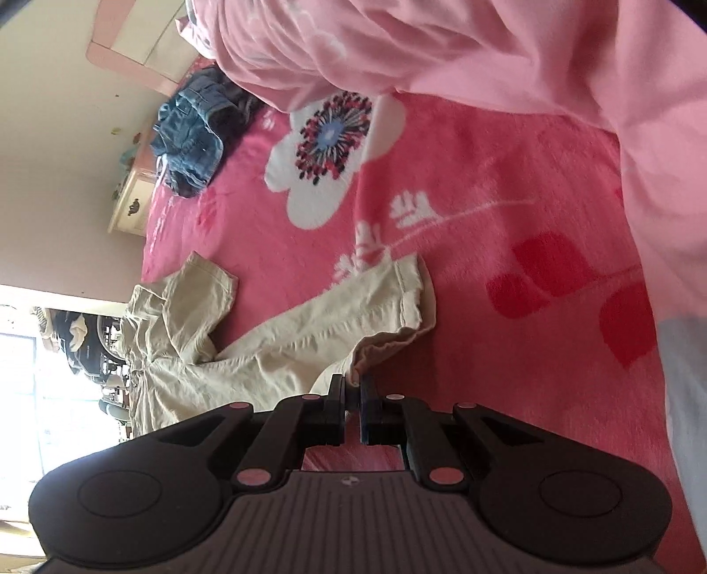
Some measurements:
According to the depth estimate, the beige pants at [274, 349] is 13.3 inches from the camera.
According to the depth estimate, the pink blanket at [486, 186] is 8.4 inches from the camera.
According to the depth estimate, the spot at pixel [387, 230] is 10.5 inches from the camera.
